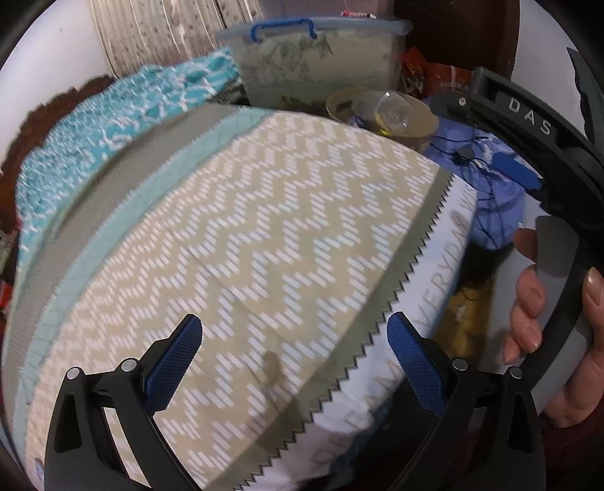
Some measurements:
Please report the distance between the lens and the bed near column 242, row 234. Answer in millimeters. Roughly is fine. Answer in a sentence.
=> It's about 214 millimetres away.
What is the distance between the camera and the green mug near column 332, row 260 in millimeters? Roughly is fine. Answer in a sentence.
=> I don't see a green mug.
Tell me the depth offset from the point at column 430, row 128 to the point at column 293, row 62. Answer in millimeters. Roughly is fine. Tell me briefly.
=> 63 millimetres behind.
Is the point at column 340, row 81 out past 900 millimetres from the camera? Answer yes or no.
=> No.
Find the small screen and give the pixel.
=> I can't spot any small screen.
